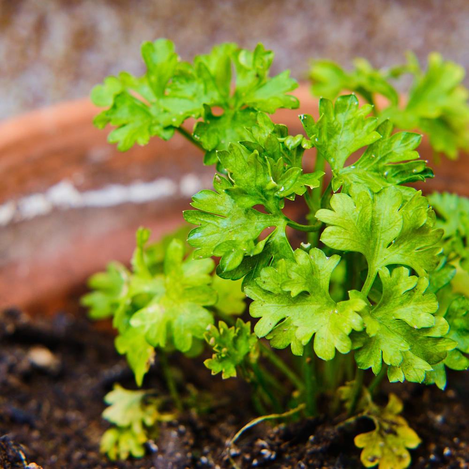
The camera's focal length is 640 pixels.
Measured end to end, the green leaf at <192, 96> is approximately 5 cm.
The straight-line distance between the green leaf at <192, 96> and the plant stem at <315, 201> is 4 cm.
